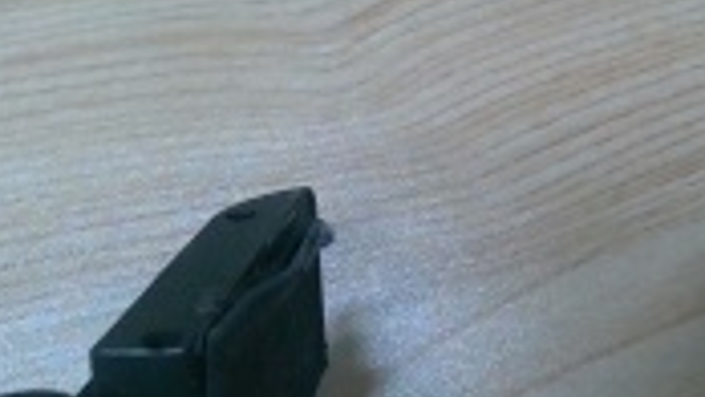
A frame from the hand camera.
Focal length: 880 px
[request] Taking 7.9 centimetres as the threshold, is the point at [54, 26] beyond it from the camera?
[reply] Yep.
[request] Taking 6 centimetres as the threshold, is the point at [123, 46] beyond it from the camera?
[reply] Yep.
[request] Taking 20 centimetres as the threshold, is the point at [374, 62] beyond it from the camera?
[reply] Nope.
